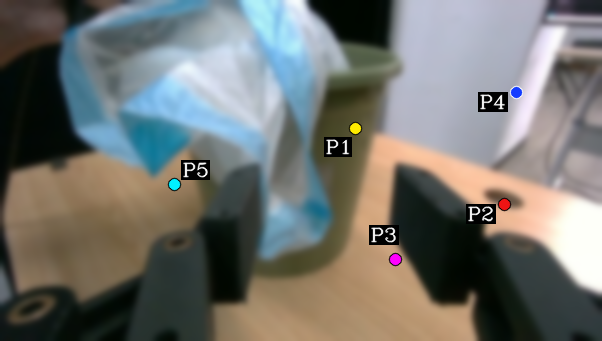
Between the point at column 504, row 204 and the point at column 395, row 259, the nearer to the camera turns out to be the point at column 395, row 259.
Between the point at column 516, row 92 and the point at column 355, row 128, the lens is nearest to the point at column 355, row 128.
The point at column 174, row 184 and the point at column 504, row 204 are 0.474m apart.
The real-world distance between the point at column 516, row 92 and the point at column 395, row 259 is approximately 1.662m.
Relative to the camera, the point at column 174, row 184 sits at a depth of 0.457m.
